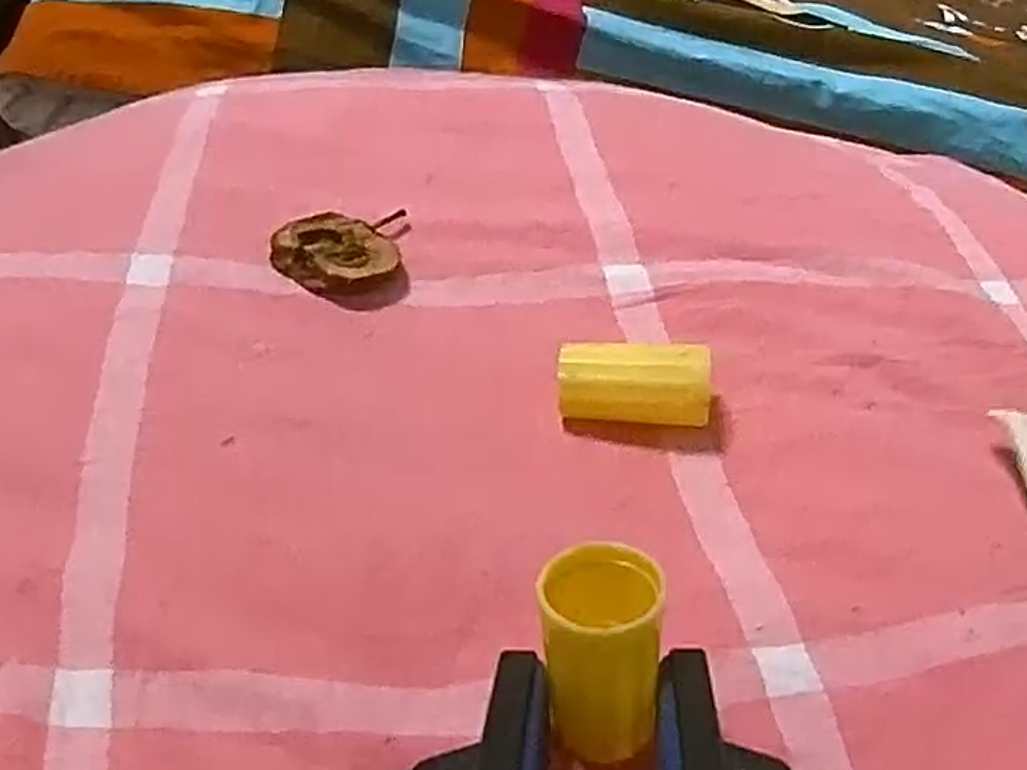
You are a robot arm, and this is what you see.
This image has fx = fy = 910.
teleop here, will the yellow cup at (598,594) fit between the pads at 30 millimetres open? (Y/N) Y
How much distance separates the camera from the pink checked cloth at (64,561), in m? 0.126 metres
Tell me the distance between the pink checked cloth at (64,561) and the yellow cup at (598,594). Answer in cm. 8.6 centimetres
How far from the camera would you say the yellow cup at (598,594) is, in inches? 4.4 inches
